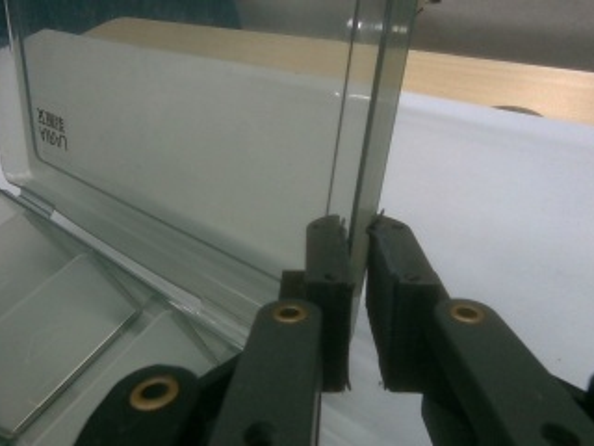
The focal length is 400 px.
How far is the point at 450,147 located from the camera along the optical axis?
216mm

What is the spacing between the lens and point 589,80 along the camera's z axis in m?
0.27

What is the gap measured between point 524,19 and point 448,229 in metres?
2.06

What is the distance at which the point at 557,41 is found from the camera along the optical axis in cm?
157.6

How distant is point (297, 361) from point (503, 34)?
6.718 feet

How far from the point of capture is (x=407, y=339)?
77 millimetres

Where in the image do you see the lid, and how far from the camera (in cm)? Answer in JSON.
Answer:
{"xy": [182, 140], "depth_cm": 15.8}

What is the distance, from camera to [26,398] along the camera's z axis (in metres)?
0.15

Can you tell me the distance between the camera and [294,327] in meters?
0.07

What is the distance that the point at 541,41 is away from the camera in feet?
5.25

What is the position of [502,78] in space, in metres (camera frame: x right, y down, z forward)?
(0.151, -0.106, 0.289)

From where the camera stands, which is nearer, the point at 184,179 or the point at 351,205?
the point at 351,205

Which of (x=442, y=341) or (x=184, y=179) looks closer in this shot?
(x=442, y=341)

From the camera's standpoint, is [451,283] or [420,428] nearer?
[420,428]

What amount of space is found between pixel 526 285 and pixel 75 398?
0.18 meters

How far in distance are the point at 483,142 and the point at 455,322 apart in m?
0.18

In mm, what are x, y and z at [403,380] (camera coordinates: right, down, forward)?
(21, 31, 79)

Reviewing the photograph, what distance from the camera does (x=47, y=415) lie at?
0.15m
